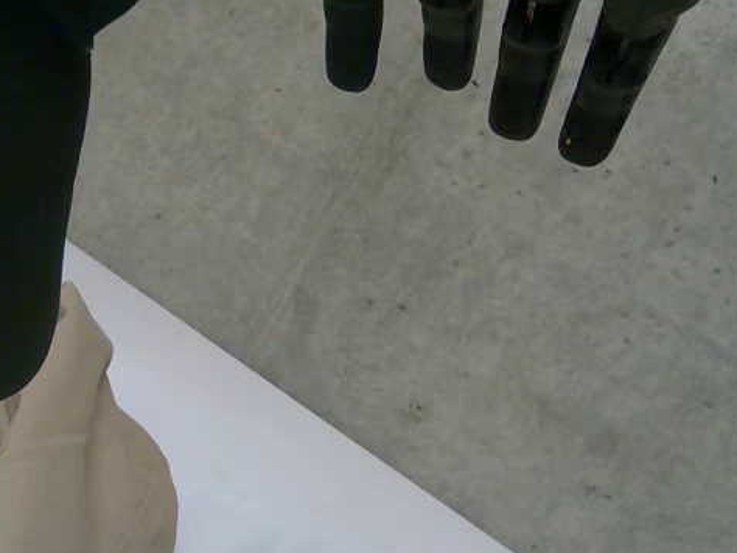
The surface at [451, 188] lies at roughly 0.707 metres from the camera.
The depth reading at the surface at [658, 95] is 0.654 metres.
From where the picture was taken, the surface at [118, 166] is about 0.826 metres away.
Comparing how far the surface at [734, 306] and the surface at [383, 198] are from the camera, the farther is the surface at [383, 198].
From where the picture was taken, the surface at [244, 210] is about 0.774 metres away.
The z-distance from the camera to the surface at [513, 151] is 0.690 metres.
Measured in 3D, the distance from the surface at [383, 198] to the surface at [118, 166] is 0.377 metres.
